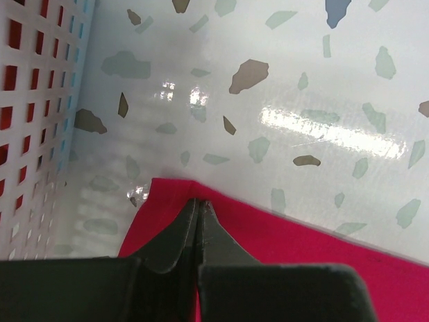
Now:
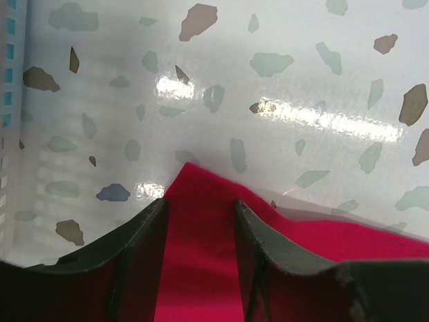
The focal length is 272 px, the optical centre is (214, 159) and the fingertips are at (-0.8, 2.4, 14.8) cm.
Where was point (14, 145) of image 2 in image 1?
[61, 185]
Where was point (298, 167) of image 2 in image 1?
[335, 219]
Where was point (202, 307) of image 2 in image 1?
out of view
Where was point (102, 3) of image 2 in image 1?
[156, 54]
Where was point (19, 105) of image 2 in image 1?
[69, 147]
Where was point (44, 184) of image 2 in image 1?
[83, 221]
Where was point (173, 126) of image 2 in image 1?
[216, 173]
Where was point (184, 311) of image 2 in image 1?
out of view
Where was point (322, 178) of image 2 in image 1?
[358, 230]
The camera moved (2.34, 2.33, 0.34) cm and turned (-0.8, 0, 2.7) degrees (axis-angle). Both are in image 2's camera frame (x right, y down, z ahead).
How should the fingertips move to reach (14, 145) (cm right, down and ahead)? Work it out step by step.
Match in image 1: (61, 185)
Lens distortion: small
Corrected for the turn = (61, 185) rotated by (0.8, 0, -2.7) degrees = (63, 188)
Disparity in x = 63 - 14 = 49 px
Pixels from centre = 63 - 214 = -151 px
Depth = (focal length · move right - pixels from centre · move ahead) / disparity = (272 · 2.34 - (-151) · 0.34) / 49 = (636.48 - (-51.34)) / 49 = 687.82 / 49 = 14.0 cm
Right of the camera ≈ -10.5 cm
Down from the camera ≈ -0.8 cm
Offset = (right, down, depth) - fingertips = (-10.5, -0.8, 14.0) - (-0.8, 2.4, 14.8) = (-9.7, -3.2, -0.8) cm
Between the fingers? no
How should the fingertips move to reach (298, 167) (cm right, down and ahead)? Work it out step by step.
Match in image 1: (335, 219)
Lens distortion: small
Corrected for the turn = (335, 219) rotated by (0.8, 0, -2.7) degrees = (337, 209)
Disparity in y = 209 - 167 = 42 px
Pixels from centre = 209 - 159 = 50 px
Depth = (focal length · move down - pixels from centre · move ahead) / disparity = (272 · 2.33 - 50 · 0.34) / 42 = (633.76 - 17) / 42 = 616.76 / 42 = 14.7 cm
Right of the camera = (x - centre x) · depth / focal length = (298 - 214) · 14.7 / 272 = 4.5 cm
Down from the camera = (y - centre y) · depth / focal length = (167 - 159) · 14.7 / 272 = 0.4 cm
Offset = (right, down, depth) - fingertips = (4.5, 0.4, 14.7) - (-0.8, 2.4, 14.8) = (5.3, -2.0, -0.1) cm
Between the fingers? no
